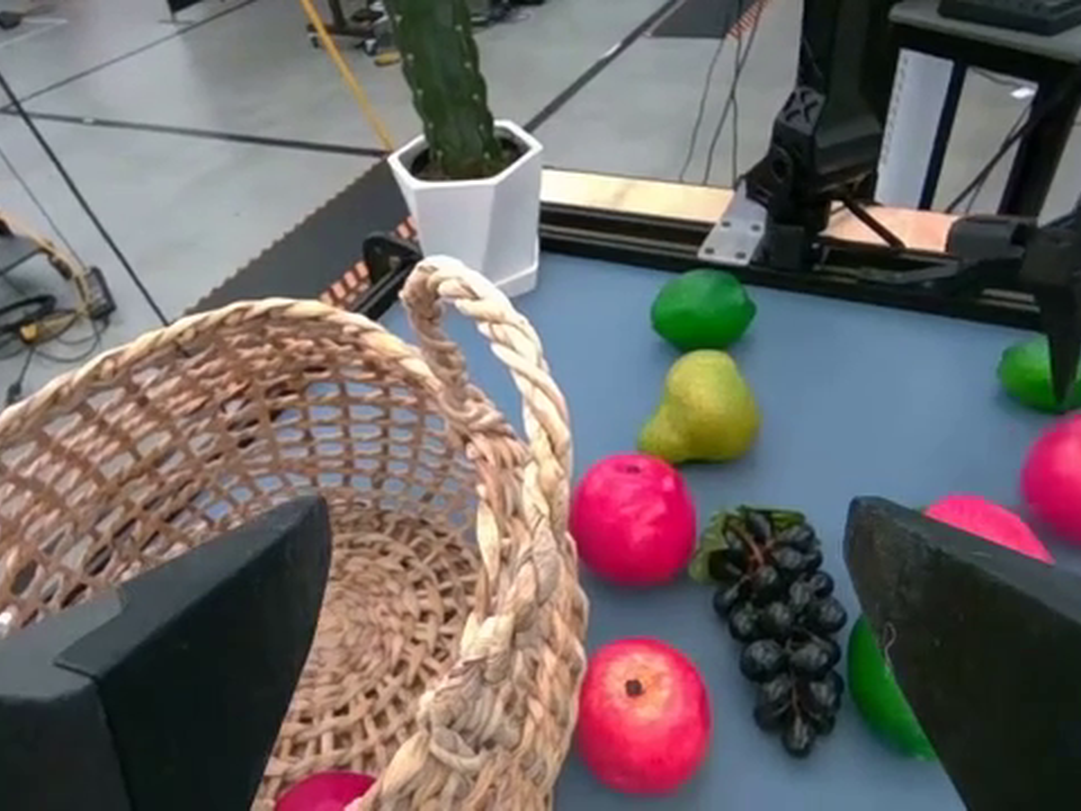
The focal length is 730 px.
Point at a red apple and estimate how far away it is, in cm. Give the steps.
Position in the image: (633, 510)
Edges: (633, 453), (633, 584)
Size in pixels = 584 - 453 = 131 px
Physical size ≈ 8.2 cm
Distance from the camera = focal length × physical size / size in pixels = 730 × 8.2 / 131 = 45.7 cm
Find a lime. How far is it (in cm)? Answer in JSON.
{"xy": [879, 697], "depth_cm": 37.3}
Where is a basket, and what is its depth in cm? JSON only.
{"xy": [269, 404], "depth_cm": 44.7}
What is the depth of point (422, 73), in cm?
61.3
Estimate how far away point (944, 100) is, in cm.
166.7
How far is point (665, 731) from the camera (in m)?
0.357
